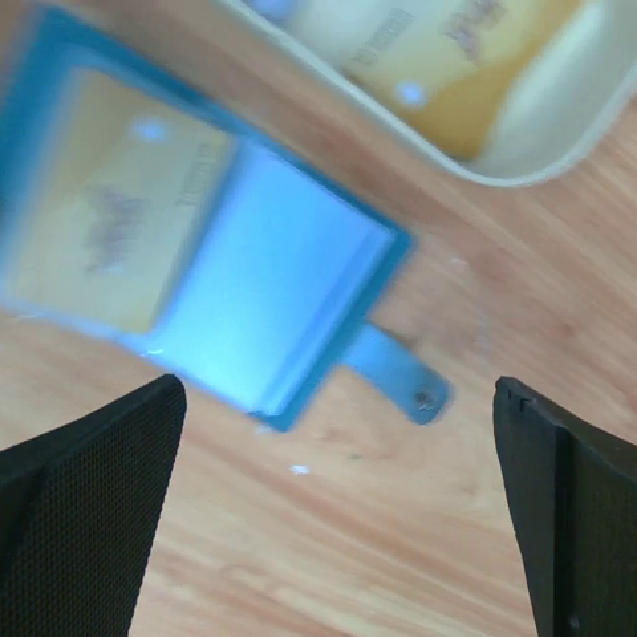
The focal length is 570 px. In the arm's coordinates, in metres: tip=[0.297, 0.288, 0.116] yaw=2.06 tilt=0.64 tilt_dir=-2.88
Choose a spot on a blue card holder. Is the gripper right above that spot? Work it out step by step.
Blue card holder: at (297, 259)
Going straight down, the gripper lands at: (311, 310)
Error right in the picture ≈ -0.006 m
Error up in the picture ≈ 0.021 m
Picture right, in the arm's axes = (cos(yaw), sin(yaw)) = (cos(2.06), sin(2.06)) = (-0.470, 0.883)
Picture up, in the arm's axes = (-sin(yaw), cos(yaw)) = (-0.883, -0.470)
Move = error right × picture right + error up × picture up = -0.006 × (-0.470, 0.883) + 0.021 × (-0.883, -0.470) = (-0.016, -0.015) m
Goal = tip + move = (0.297, 0.288) + (-0.016, -0.015) = (0.281, 0.273) m
Distance to move = √((-0.016)² + (-0.015)²) = 0.022 m
Lined up (within 0.02 m)? 0.022 ≥ 0.02, so no
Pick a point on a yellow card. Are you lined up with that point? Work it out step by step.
Yellow card: at (137, 159)
Going straight down, the gripper lands at: (311, 310)
Error right in the picture ≈ -0.061 m
Error up in the picture ≈ 0.060 m
Picture right, in the arm's axes = (cos(yaw), sin(yaw)) = (cos(2.06), sin(2.06)) = (-0.470, 0.883)
Picture up, in the arm's axes = (-sin(yaw), cos(yaw)) = (-0.883, -0.470)
Move = error right × picture right + error up × picture up = -0.061 × (-0.470, 0.883) + 0.060 × (-0.883, -0.470) = (-0.024, -0.082) m
Goal = tip + move = (0.297, 0.288) + (-0.024, -0.082) = (0.273, 0.206) m
Distance to move = √((-0.024)² + (-0.082)²) = 0.085 m
Lined up (within 0.02 m)? 0.085 ≥ 0.02, so no
